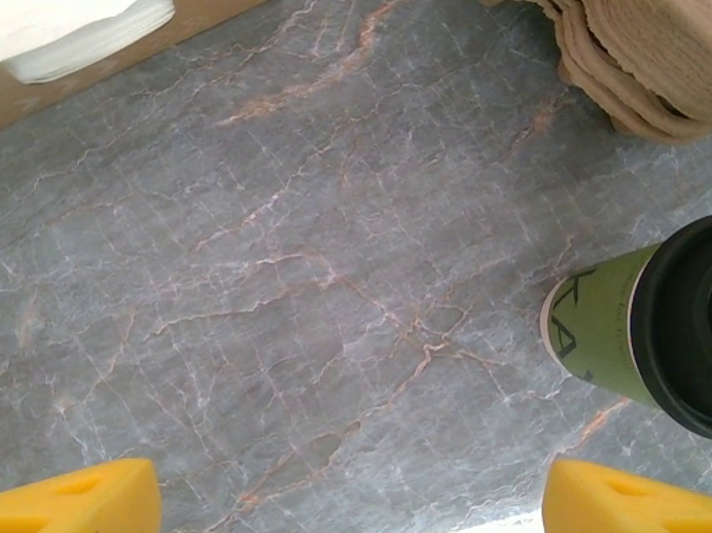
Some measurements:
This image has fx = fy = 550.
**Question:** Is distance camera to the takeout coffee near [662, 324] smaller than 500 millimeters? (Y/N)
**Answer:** Y

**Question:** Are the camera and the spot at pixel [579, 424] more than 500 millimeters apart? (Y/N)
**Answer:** N

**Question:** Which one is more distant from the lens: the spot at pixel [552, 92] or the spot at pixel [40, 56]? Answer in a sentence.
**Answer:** The spot at pixel [552, 92] is the farther one.

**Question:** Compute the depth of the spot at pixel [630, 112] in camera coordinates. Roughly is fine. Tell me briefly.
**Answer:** Estimated at 278 millimeters.

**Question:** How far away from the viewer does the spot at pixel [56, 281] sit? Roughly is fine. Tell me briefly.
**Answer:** 274 millimeters or so.

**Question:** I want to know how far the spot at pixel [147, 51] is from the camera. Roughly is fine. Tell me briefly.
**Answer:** Approximately 285 millimeters.

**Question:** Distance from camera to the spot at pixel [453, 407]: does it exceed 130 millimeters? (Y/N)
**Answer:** Y

